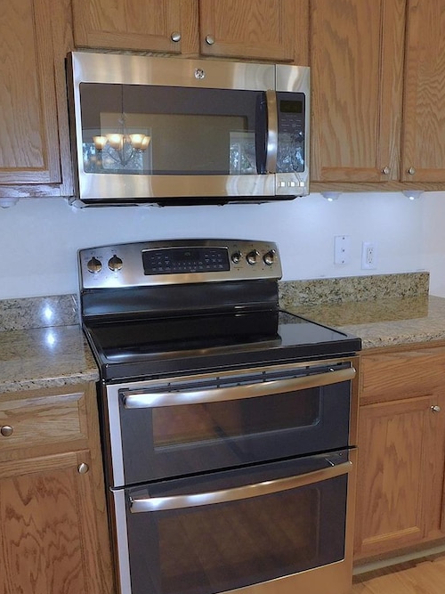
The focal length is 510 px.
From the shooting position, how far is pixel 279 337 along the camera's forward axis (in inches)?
60.3

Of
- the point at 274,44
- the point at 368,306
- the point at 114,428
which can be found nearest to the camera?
the point at 114,428

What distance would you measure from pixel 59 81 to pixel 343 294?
4.35ft

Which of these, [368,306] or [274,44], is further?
[368,306]

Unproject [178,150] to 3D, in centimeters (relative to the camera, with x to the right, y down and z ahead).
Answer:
(-13, -43, 152)

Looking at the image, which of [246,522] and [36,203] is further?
[36,203]

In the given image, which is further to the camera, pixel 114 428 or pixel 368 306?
pixel 368 306

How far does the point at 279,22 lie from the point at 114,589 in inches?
69.7

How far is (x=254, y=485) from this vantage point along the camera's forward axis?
56.1 inches

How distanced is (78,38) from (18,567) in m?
1.46

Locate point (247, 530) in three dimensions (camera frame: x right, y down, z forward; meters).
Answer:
(0.07, 0.68, 1.47)

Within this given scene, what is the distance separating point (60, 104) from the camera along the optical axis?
1.45 m

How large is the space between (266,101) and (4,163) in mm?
786

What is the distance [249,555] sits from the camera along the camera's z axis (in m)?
1.49

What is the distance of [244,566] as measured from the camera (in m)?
1.49

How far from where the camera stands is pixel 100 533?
4.59ft

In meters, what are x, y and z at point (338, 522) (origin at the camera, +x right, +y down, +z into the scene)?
(0.36, 0.70, 1.57)

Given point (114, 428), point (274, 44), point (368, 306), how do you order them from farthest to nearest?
point (368, 306) > point (274, 44) > point (114, 428)

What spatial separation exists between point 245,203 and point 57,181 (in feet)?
2.35

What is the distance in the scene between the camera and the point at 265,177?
1603 millimetres

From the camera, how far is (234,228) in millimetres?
1983

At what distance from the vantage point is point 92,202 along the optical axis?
1.54m

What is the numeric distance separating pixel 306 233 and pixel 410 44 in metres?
0.74
